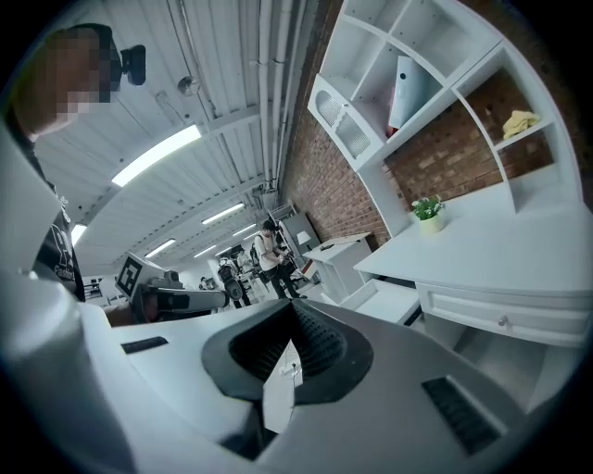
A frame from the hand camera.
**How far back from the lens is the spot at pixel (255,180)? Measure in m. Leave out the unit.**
3.369

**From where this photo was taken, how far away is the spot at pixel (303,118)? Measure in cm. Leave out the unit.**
144.5

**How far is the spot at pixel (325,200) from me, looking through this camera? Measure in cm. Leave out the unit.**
203.1

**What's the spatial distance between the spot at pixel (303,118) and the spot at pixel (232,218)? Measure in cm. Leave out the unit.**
352.7

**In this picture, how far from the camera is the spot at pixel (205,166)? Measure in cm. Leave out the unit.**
211.7

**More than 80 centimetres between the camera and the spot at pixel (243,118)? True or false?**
true

